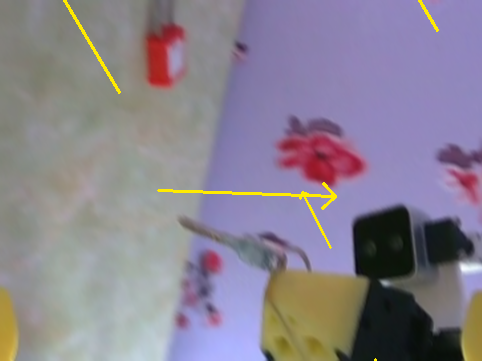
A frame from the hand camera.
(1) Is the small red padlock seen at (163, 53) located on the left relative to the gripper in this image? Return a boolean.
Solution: True
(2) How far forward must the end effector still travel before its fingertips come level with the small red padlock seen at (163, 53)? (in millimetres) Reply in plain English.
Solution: Counting only the direction the gripper points, the small red padlock seen at (163, 53) is ahead of the jaw tips by 347mm.
